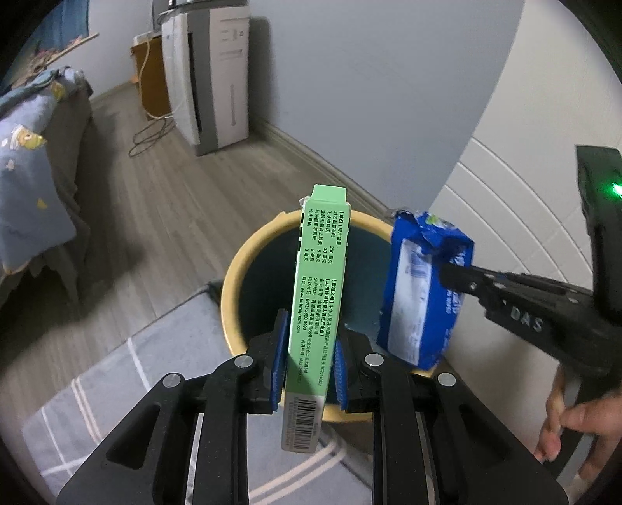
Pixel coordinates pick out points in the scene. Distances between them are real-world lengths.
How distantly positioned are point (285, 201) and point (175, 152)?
1.828ft

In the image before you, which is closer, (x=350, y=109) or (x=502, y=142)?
(x=502, y=142)

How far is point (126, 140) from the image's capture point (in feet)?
2.800

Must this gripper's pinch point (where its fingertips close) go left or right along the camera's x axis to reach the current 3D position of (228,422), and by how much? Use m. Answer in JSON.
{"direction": "left", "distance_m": 0.021}

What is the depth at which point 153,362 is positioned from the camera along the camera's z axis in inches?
8.25

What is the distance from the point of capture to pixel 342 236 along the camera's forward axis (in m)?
0.088

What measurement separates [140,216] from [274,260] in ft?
1.891

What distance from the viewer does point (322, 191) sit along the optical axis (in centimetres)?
9.8

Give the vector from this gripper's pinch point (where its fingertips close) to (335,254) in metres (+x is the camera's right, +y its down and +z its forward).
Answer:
(0.009, -0.035, -0.042)

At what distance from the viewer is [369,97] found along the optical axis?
1.508ft

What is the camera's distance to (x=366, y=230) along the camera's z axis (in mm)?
323

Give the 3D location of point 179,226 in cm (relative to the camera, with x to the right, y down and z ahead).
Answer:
(-37.4, -8.6, 59.7)

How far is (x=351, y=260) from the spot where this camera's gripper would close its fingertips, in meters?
0.260

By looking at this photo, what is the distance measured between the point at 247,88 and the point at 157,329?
838 millimetres

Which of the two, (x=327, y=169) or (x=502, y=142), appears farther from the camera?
(x=327, y=169)

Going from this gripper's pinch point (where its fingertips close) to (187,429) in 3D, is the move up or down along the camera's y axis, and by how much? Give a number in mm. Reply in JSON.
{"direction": "down", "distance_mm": 19}

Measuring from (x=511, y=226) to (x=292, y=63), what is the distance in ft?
2.339

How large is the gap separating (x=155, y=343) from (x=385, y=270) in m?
0.328

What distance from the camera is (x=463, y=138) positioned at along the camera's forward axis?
35.3 cm

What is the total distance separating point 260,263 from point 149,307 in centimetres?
37.9

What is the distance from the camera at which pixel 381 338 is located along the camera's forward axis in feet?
0.733

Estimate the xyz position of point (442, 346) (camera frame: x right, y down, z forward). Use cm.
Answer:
(11.0, 7.5, 16.9)

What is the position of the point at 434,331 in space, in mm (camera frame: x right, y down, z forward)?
(102, 62, 174)

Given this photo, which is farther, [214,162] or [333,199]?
[214,162]

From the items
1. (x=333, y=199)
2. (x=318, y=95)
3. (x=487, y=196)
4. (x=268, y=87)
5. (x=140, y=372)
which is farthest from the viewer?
(x=268, y=87)

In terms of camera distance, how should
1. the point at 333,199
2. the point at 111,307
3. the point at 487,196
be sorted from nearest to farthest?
the point at 333,199 → the point at 487,196 → the point at 111,307

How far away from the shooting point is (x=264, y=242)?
0.930ft
